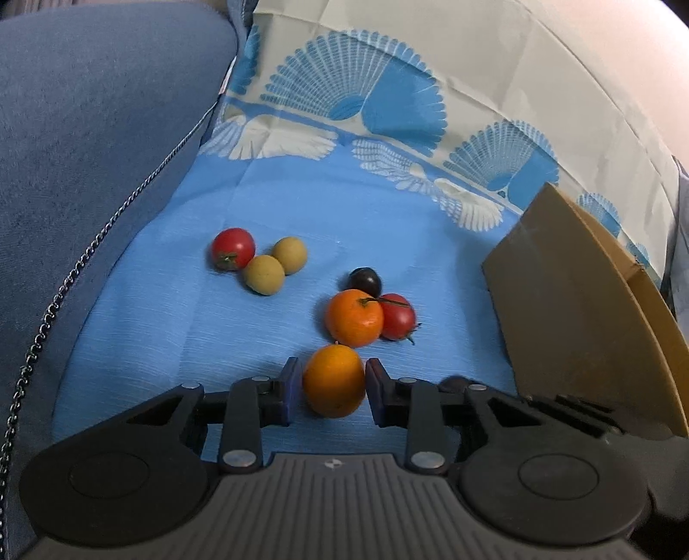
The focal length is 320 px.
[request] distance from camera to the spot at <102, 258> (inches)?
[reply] ~6.5 inches
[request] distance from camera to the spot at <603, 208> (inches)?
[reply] ~21.3 inches
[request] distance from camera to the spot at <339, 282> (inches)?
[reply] ~10.0 inches
